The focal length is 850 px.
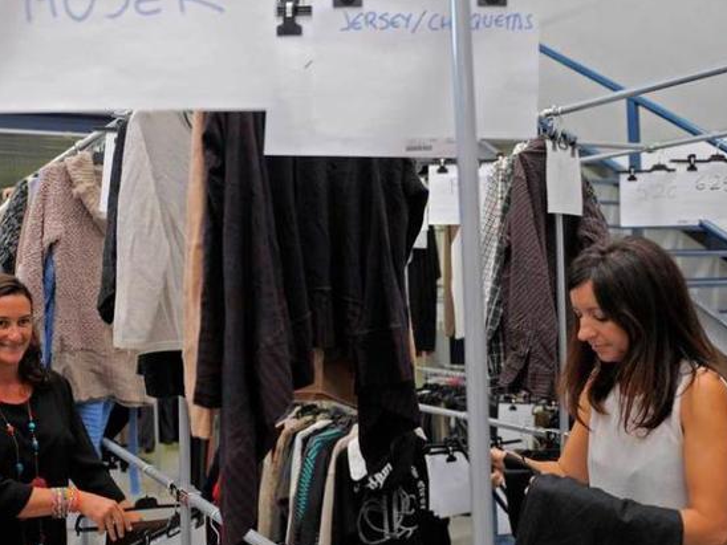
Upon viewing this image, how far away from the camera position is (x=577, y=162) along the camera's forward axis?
3.17m

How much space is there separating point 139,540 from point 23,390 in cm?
62

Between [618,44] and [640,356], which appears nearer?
[640,356]

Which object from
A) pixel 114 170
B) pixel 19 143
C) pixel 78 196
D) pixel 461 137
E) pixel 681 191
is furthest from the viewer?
pixel 19 143

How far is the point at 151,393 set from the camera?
6.70 feet

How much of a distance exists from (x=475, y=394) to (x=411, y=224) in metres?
0.68

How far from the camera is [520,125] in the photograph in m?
1.28

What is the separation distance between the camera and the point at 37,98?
1.01 metres

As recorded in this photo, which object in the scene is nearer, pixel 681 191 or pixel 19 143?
pixel 681 191

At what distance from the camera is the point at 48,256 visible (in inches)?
120

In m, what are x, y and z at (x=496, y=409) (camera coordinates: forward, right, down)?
(4.54, 0.69, 0.71)

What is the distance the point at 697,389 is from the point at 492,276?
5.72 feet

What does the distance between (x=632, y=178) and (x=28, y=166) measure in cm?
549

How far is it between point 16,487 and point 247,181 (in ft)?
3.87

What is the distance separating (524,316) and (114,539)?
1.67 m

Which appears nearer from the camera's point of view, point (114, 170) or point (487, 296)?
point (114, 170)

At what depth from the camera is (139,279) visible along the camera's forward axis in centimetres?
188

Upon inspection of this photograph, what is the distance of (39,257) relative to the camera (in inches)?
119

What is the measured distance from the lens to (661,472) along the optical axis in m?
1.62

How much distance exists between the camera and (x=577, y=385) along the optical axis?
1.85 meters

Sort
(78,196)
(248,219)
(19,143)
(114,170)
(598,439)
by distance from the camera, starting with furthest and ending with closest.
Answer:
(19,143) → (78,196) → (114,170) → (598,439) → (248,219)

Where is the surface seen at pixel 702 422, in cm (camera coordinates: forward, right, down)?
(156, 59, 26)

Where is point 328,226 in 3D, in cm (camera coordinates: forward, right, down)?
(159, -7, -9)
